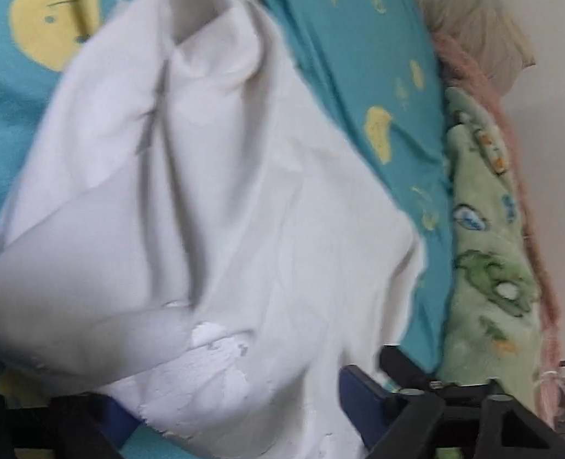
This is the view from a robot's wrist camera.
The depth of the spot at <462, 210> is 73 cm.
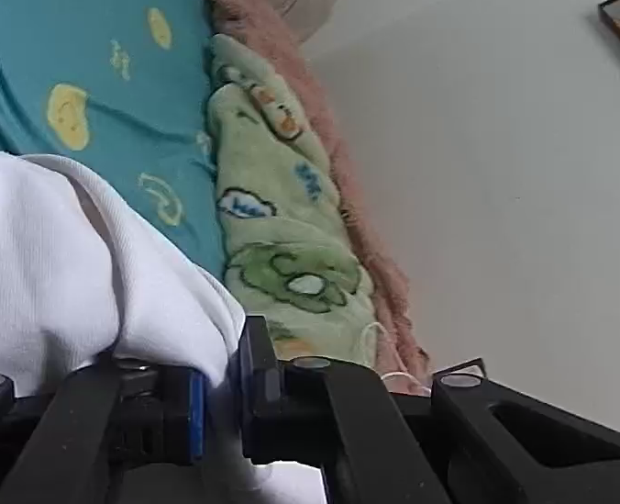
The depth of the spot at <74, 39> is 73 cm.
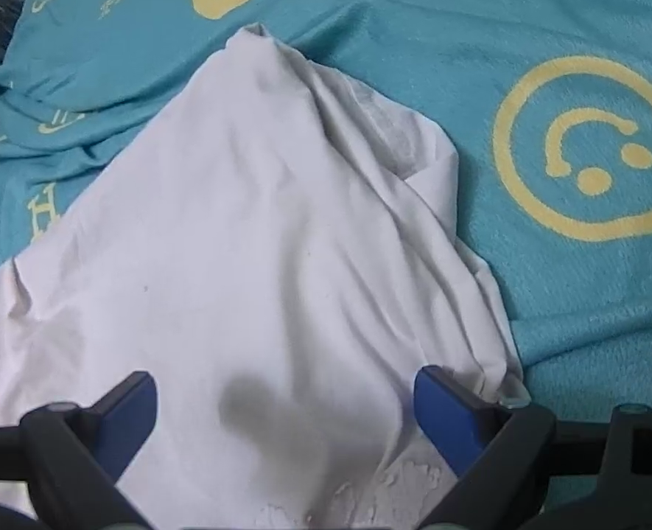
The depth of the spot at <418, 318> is 17 cm.
